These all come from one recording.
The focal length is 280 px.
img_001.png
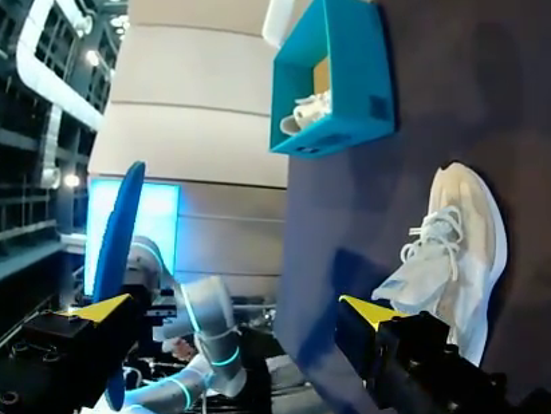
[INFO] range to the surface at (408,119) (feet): 1.5
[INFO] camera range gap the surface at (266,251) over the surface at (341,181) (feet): 5.0
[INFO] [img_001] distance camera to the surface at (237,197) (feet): 6.8
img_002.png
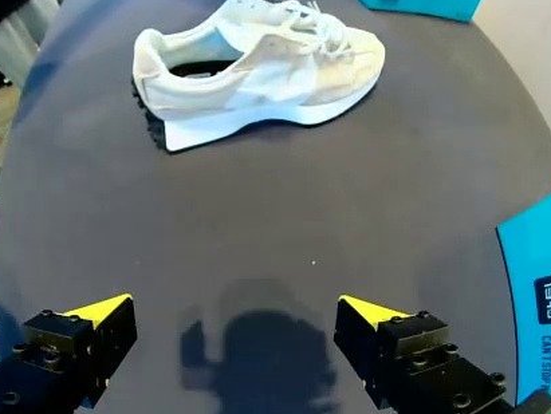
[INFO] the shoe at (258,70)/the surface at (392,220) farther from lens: surface at (392,220)
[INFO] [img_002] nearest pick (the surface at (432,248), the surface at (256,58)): surface at (256,58)
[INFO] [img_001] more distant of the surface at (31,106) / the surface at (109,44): surface at (109,44)
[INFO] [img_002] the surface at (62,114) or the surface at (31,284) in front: surface at (31,284)
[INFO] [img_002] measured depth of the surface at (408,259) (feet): 0.8
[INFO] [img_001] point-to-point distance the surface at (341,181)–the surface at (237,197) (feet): 4.8
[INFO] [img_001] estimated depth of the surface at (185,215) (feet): 6.4
